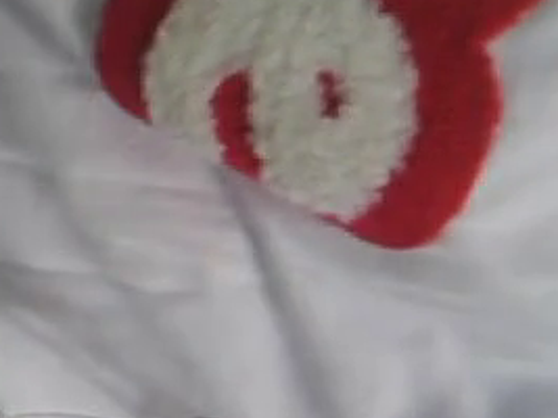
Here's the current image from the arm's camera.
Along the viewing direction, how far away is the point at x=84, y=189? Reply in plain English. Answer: The point at x=84, y=189 is at a depth of 7.6 in.
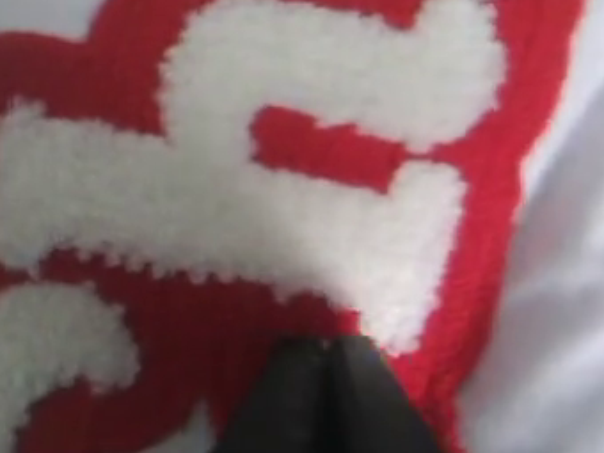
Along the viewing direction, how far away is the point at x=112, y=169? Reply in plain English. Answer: The point at x=112, y=169 is at a depth of 4.6 in.
